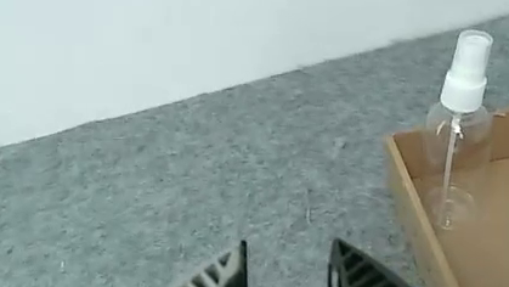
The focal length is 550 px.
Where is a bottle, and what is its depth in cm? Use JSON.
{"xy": [457, 138], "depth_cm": 32.0}
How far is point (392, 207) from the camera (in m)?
0.373
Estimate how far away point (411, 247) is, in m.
0.350
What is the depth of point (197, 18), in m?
0.472
